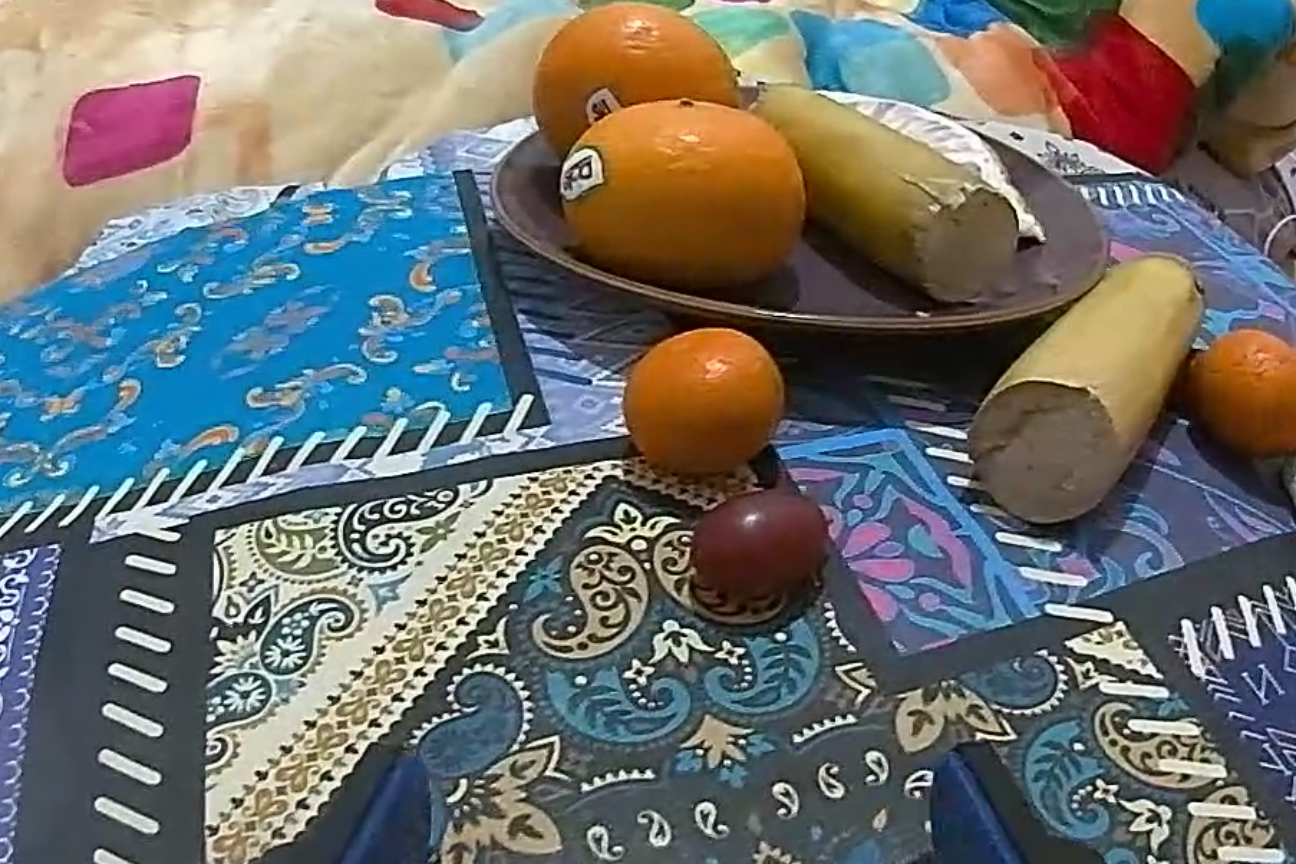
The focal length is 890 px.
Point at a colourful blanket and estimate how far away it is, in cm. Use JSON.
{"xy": [125, 79], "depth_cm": 43.4}
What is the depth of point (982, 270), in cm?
22.2
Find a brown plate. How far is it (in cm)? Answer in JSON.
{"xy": [836, 293], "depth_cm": 23.5}
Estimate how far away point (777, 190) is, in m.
0.206
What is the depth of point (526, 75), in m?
0.435
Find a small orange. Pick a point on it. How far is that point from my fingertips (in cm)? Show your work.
Where the fingertips would meet: at (681, 760), depth ≈ 13.1 cm
Small orange: at (708, 391), depth ≈ 17.3 cm
Ahead = object depth - fingertip depth = 17.3 - 13.1 = 4.2 cm
Right of the fingertips ≈ 0.5 cm
Down from the fingertips ≈ -6.2 cm
Straight-line distance = sqrt(ahead^2 + right^2 + down^2) = sqrt(4.2^2 + 0.5^2 + (-6.2)^2) = 7.5 cm
